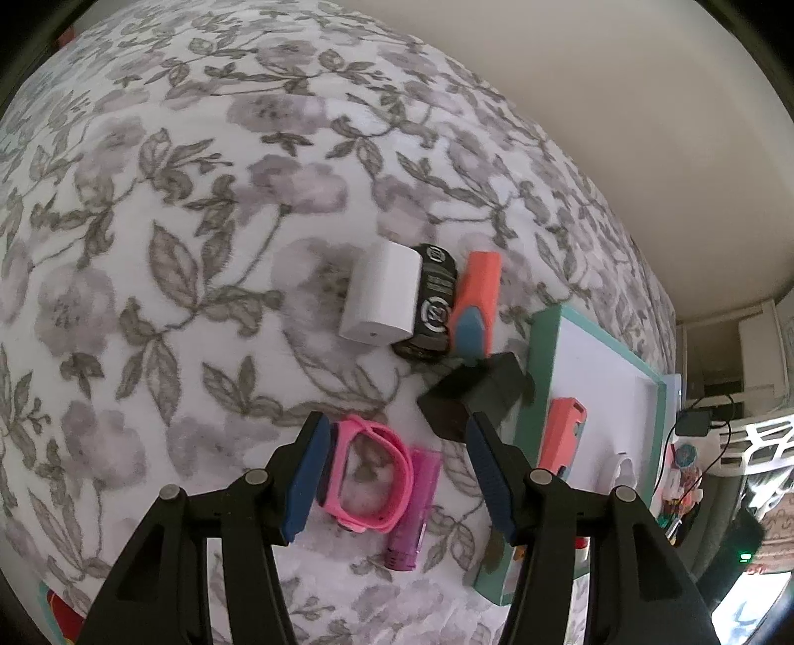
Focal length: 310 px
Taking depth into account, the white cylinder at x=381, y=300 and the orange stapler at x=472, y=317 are 4.8 cm apart.
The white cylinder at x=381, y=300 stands 4.0 cm high.
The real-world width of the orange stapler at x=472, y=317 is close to 2.3 cm.
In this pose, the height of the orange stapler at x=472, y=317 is 4.4 cm.
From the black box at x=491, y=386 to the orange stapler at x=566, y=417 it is 9.8 cm.
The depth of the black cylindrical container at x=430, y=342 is 16.0 cm.
